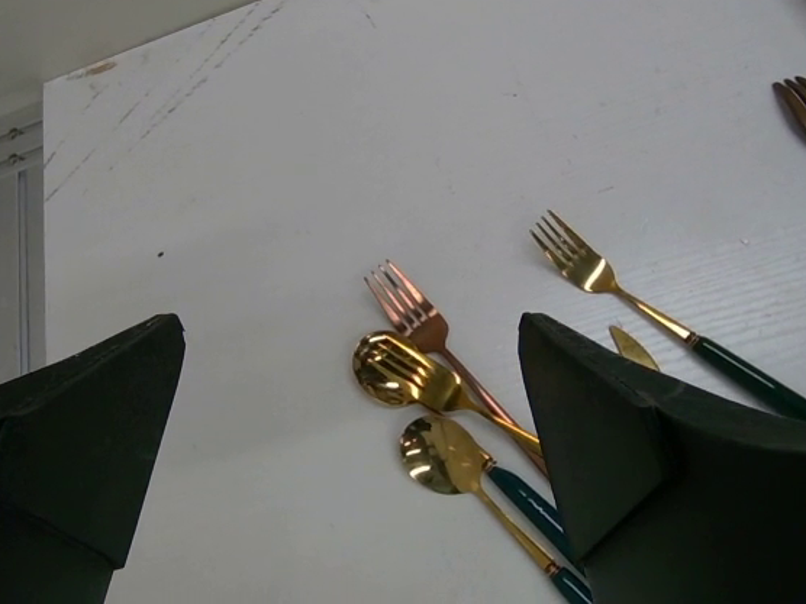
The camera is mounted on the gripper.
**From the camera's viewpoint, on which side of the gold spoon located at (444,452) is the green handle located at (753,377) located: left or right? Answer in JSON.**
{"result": "right"}

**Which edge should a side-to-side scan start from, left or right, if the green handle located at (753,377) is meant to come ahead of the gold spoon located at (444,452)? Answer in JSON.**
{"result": "right"}

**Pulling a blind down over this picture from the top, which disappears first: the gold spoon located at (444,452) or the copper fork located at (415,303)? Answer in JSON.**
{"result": "the copper fork"}

